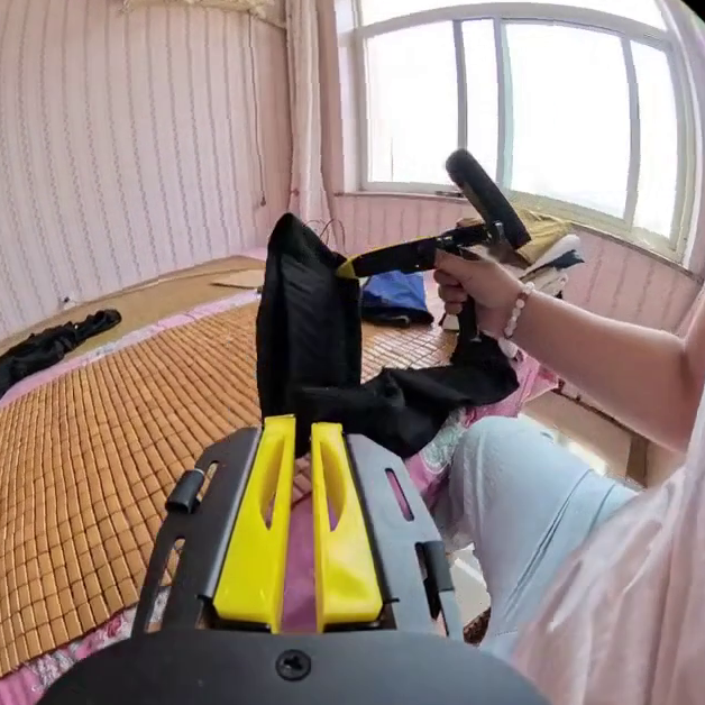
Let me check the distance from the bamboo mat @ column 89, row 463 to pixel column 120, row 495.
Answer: 11.6 centimeters
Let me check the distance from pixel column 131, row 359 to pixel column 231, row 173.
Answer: 144.7 centimeters
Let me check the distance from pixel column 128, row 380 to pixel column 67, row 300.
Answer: 114.7 centimeters
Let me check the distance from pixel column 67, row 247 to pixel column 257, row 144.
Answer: 121.1 centimeters
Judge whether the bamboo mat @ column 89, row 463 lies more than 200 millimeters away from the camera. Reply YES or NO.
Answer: YES
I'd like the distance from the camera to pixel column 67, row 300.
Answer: 118.4 centimeters
